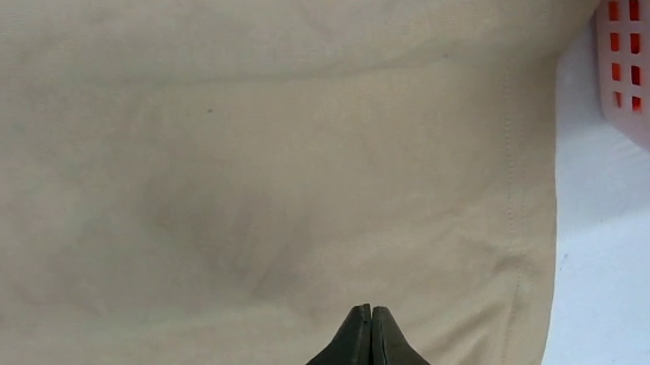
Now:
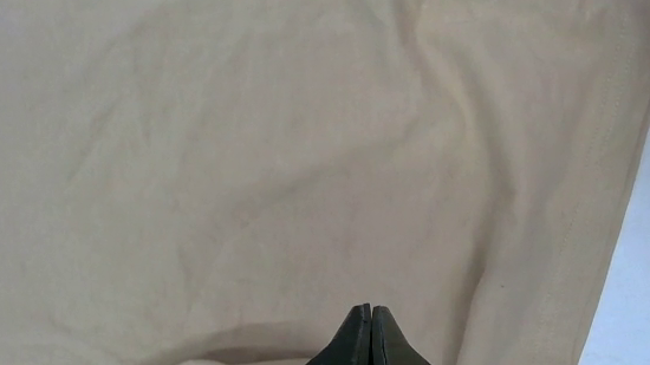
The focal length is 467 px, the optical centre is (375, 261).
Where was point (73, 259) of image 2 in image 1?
out of view
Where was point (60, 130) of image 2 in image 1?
out of view
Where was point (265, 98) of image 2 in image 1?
[31, 241]
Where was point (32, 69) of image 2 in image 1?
out of view
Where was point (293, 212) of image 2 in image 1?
[130, 363]
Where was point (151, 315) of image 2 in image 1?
out of view
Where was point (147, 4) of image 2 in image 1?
out of view
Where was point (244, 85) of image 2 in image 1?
out of view
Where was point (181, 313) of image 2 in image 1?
out of view
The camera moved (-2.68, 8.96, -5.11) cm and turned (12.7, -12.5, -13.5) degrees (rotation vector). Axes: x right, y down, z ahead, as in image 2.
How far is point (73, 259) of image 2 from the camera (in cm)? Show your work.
In image 1: out of view, so can't triangulate
Depth ≈ 25.1 cm
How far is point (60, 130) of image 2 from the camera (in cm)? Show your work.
In image 1: out of view, so can't triangulate
Depth ≈ 23.8 cm
